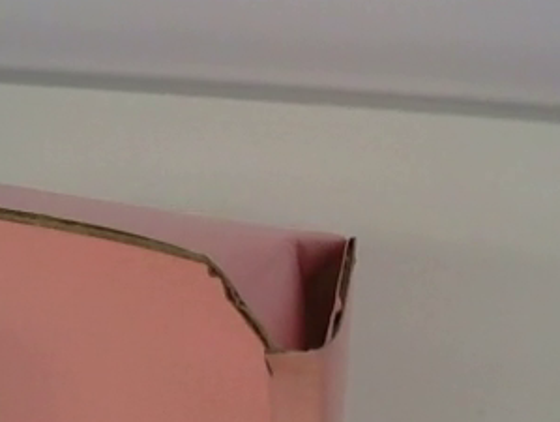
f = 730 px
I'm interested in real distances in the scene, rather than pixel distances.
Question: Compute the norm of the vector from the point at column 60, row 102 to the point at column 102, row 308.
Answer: 442 millimeters.

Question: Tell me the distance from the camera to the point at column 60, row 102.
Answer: 545 millimeters.

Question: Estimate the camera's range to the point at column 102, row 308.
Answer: 133 millimeters.

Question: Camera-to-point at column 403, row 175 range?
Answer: 466 millimeters.

